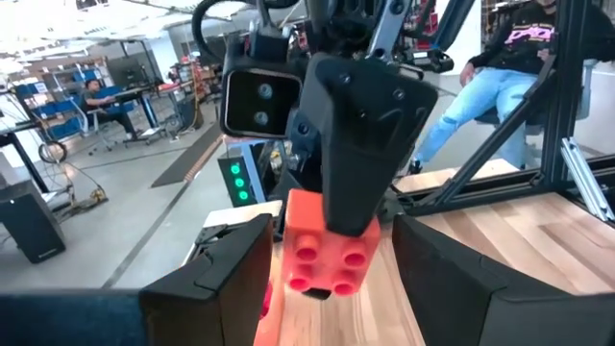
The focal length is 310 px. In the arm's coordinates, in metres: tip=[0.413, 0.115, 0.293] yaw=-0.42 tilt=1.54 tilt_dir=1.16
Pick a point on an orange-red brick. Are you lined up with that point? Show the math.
Orange-red brick: pixel (322, 247)
Going straight down, the gripper lands at: (345, 262)
Gap right in the picture ≈ -0.008 m
Gap up in the picture ≈ 0.006 m
Picture right, in the arm's axes = (cos(yaw), sin(yaw)) = (cos(-0.42), sin(-0.42)) = (0.913, -0.408)
Picture up, in the arm's axes = (-sin(yaw), cos(yaw)) = (0.408, 0.913)
Move = gap right · picture right + gap up · picture up = -0.008 · (0.913, -0.408) + 0.006 · (0.408, 0.913) = (-0.005, 0.009) m
Target = tip + move = (0.413, 0.115) + (-0.005, 0.009) = (0.408, 0.124) m
Length of the move = √((-0.005)² + 0.009²) = 0.010 m
Lined up (within 0.02 m)? 0.010 < 0.02, so yes
